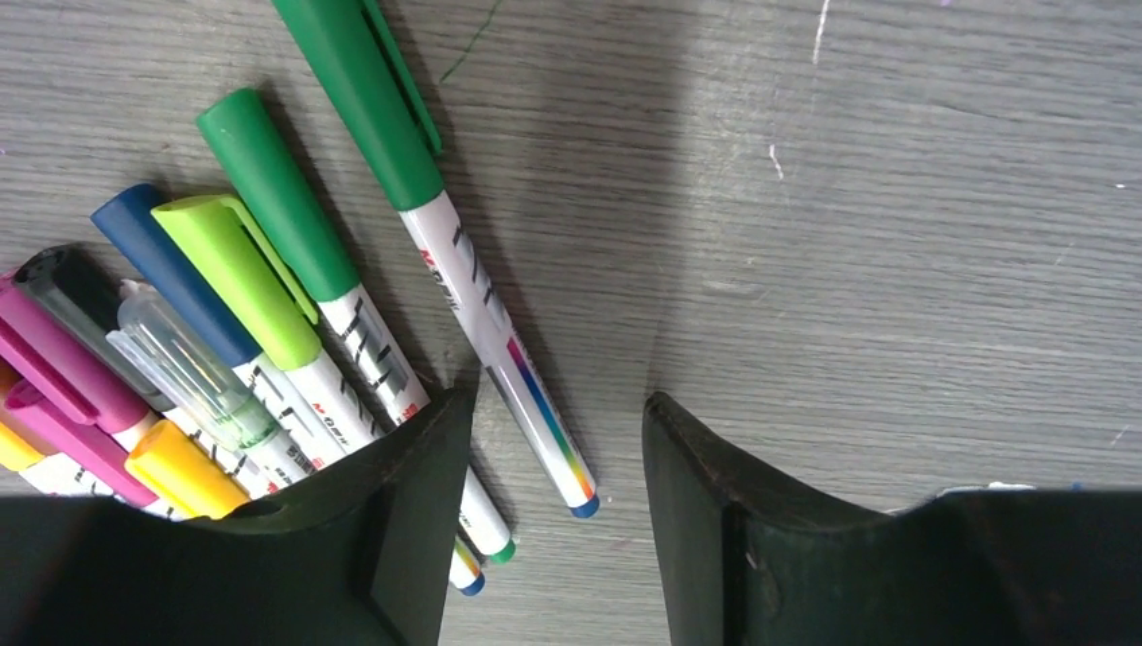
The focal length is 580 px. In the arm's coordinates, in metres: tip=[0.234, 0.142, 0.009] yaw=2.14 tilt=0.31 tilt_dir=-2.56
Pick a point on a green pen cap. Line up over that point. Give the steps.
Green pen cap: pixel (236, 124)
Spot straight below the gripper: (552, 400)
Offset right in the picture ≈ -0.055 m
Offset up in the picture ≈ 0.072 m
Picture right, in the arm's axes = (cos(yaw), sin(yaw)) = (cos(2.14), sin(2.14)) = (-0.539, 0.842)
Picture up, in the arm's axes = (-sin(yaw), cos(yaw)) = (-0.842, -0.539)
Move = offset right × picture right + offset up × picture up = -0.055 × (-0.539, 0.842) + 0.072 × (-0.842, -0.539) = (-0.031, -0.085) m
Target = tip + move = (0.234, 0.142) + (-0.031, -0.085) = (0.203, 0.057) m
Length of the move = √((-0.031)² + (-0.085)²) = 0.090 m
Lined up before the move (within 0.02 m)? 0.090 ≥ 0.02, so no
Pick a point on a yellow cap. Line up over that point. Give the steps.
Yellow cap: pixel (173, 467)
Spot straight below the gripper: (552, 400)
Offset right in the picture ≈ -0.094 m
Offset up in the picture ≈ -0.010 m
Picture right, in the arm's axes = (cos(yaw), sin(yaw)) = (cos(2.14), sin(2.14)) = (-0.539, 0.842)
Picture up, in the arm's axes = (-sin(yaw), cos(yaw)) = (-0.842, -0.539)
Move = offset right × picture right + offset up × picture up = -0.094 × (-0.539, 0.842) + (-0.010) × (-0.842, -0.539) = (0.059, -0.074) m
Target = tip + move = (0.234, 0.142) + (0.059, -0.074) = (0.293, 0.068) m
Length of the move = √(0.059² + (-0.074)²) = 0.095 m
Lined up before the move (within 0.02 m)? 0.095 ≥ 0.02, so no
